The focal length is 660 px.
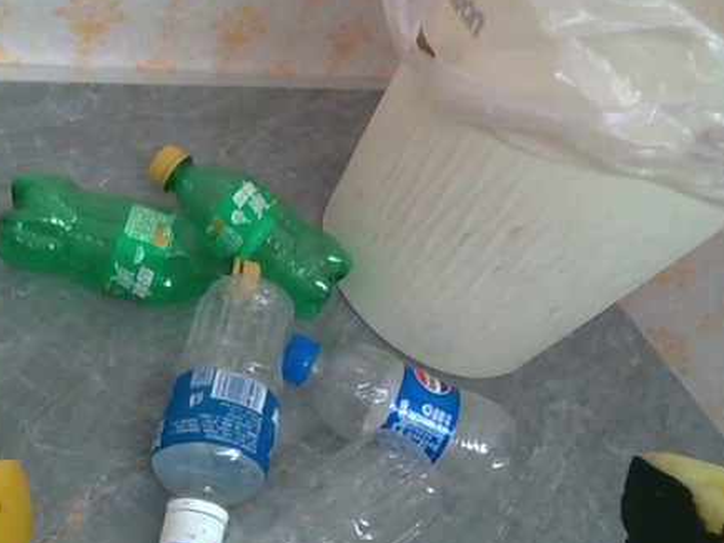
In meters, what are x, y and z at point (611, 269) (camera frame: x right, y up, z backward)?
(0.153, 0.002, -0.412)

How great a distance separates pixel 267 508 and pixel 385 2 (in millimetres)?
290

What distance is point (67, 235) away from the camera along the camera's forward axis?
0.374m

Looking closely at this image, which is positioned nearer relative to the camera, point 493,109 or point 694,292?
point 493,109

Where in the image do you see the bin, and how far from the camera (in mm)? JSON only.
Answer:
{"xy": [506, 230], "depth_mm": 400}

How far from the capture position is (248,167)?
1.836 feet

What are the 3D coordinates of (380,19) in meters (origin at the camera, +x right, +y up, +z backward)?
(0.020, 0.278, -0.715)

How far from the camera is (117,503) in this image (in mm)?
345

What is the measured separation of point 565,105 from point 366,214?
0.615 feet

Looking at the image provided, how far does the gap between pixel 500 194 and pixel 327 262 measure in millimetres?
129

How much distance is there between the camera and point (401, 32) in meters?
0.371

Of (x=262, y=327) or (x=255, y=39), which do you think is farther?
(x=255, y=39)

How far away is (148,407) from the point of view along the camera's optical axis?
1.265ft

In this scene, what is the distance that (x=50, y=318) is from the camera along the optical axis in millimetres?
389

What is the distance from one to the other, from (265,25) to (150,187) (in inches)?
9.47

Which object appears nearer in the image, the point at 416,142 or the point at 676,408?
the point at 416,142

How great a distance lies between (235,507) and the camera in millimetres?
350

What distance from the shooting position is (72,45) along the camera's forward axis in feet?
1.779
